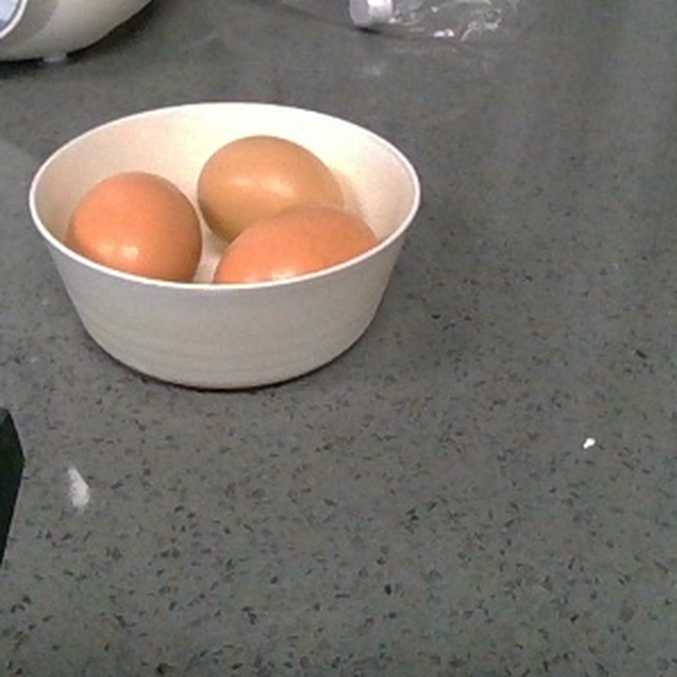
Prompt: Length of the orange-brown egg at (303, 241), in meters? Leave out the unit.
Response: 0.046

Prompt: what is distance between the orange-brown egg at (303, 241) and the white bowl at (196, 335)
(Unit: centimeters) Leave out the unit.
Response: 4.0

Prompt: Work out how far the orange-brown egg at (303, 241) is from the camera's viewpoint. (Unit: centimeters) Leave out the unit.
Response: 25.8

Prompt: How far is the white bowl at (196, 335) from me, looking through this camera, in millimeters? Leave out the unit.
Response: 247

